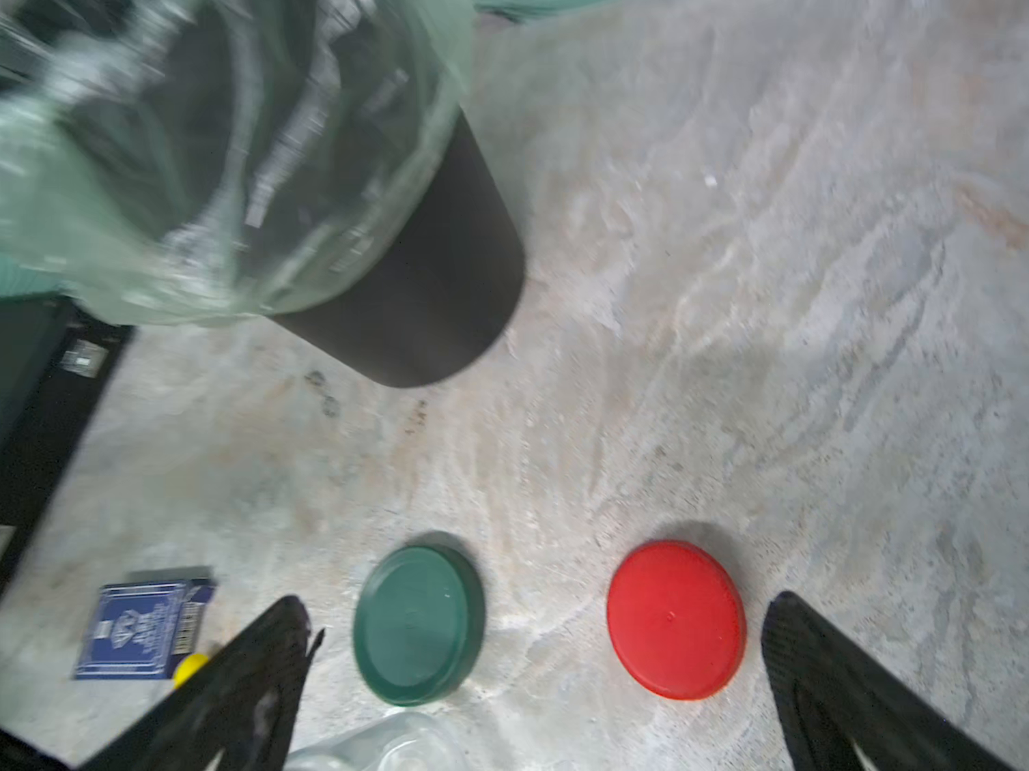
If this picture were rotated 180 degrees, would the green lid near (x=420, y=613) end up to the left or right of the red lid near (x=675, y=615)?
right
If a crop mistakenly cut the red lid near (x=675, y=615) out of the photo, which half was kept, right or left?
left
